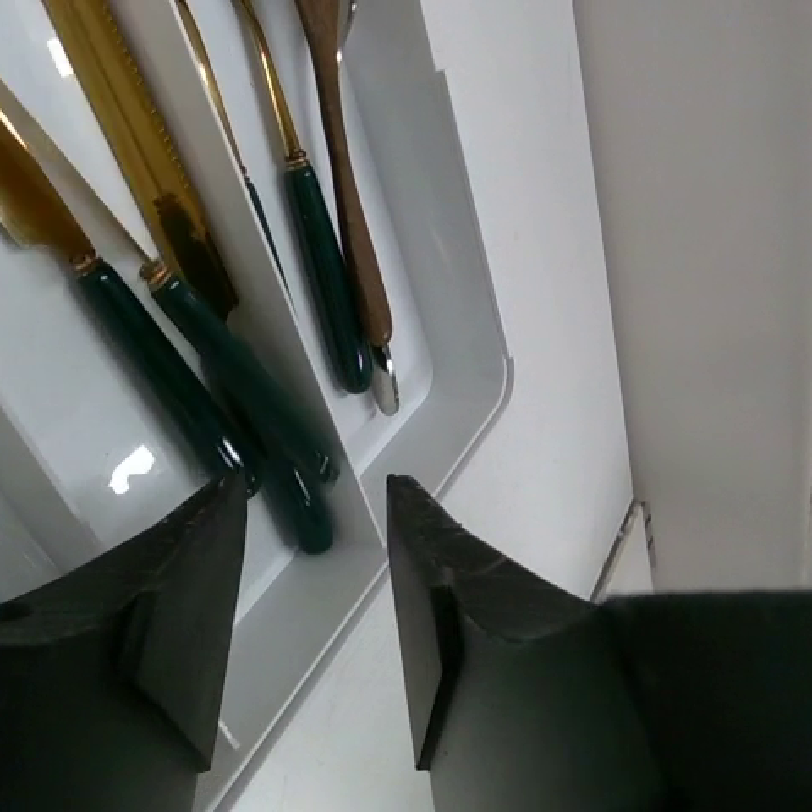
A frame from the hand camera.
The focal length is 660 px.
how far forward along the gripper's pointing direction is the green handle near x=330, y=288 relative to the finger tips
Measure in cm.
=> 9.5
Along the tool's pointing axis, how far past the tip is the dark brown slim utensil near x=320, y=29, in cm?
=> 13.0
